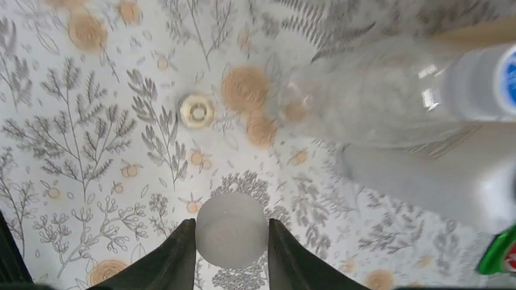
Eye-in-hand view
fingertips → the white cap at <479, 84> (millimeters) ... 122
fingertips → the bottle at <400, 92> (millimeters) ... 125
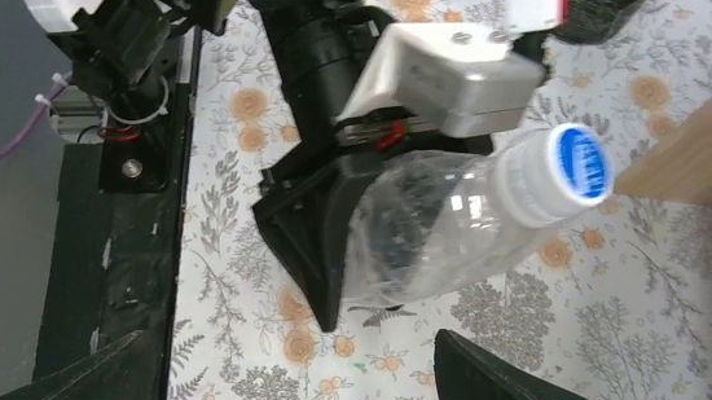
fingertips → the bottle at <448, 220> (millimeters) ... 85
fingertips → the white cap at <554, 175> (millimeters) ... 98
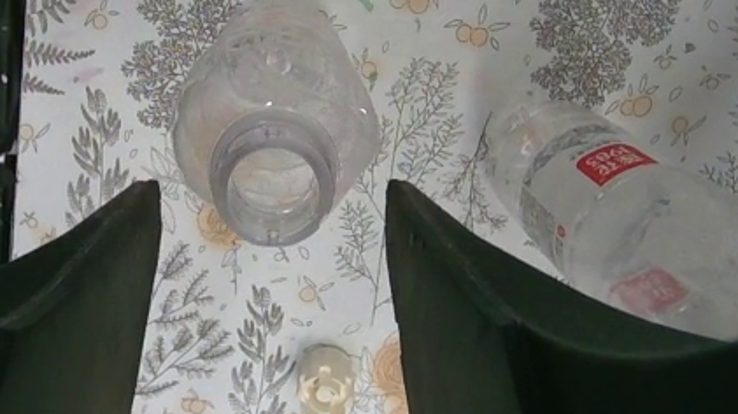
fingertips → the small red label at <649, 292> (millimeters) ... 142
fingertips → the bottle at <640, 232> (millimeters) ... 148
